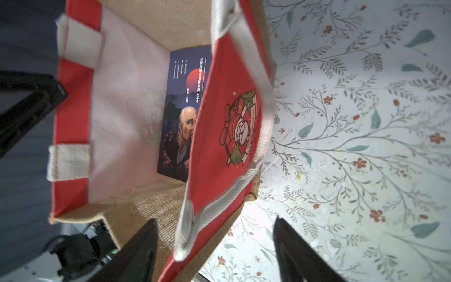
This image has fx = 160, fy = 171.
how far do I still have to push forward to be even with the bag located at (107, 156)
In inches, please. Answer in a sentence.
For the fingertips to be even with the bag located at (107, 156), the arm must advance 5.3 inches.
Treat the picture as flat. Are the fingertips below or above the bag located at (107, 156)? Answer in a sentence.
The fingertips appear below the bag located at (107, 156) in the picture.
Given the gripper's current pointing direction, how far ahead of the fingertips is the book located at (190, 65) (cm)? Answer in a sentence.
Ignoring sideways offset, the book located at (190, 65) is ahead of the fingertips along the approach axis by 23.3 centimetres.
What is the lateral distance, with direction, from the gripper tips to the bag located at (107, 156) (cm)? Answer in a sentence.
To line the gripper up with the bag located at (107, 156), it needs to move 16.7 centimetres left.
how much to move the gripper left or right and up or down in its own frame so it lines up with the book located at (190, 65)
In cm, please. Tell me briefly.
The gripper should go 5.2 centimetres left and 7.2 centimetres up.
